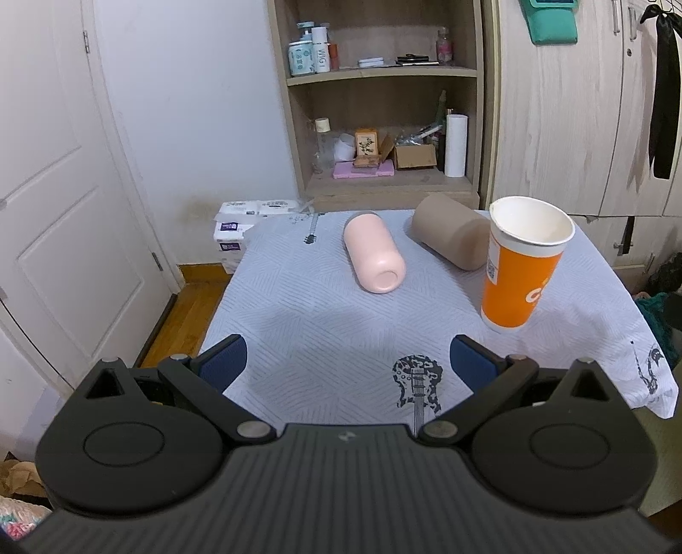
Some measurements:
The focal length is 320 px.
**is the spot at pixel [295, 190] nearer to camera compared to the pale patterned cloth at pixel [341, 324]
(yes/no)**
No.

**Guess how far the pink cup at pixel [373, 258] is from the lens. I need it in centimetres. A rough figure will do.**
About 37 cm from the camera.

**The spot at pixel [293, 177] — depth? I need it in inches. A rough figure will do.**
The depth is 47 in.

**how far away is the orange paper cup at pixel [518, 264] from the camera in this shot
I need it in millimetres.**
Around 257 mm.

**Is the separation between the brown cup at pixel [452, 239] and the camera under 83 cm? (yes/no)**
Yes.

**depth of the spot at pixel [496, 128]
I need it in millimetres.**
Roughly 642 mm.

